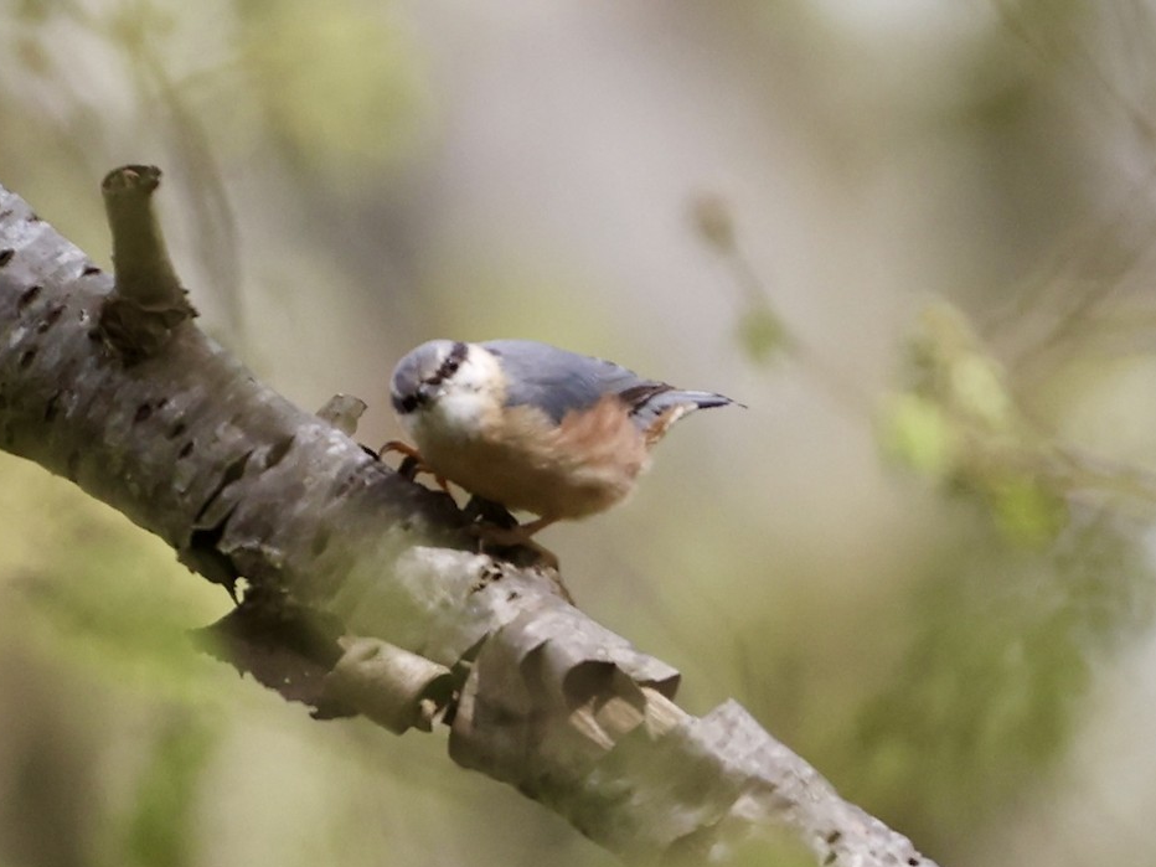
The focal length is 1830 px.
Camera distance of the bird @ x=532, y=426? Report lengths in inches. Maybe 24.1 inches.
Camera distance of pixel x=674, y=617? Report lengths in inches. Maybe 35.4 inches.
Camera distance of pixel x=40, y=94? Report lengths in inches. Maybe 34.2 inches.
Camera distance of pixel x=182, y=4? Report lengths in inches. Maybe 34.6 inches.
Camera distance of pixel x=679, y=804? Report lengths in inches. Maybe 19.2 inches.
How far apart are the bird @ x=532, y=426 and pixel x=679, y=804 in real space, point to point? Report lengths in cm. Best guess: 16.6 centimetres.
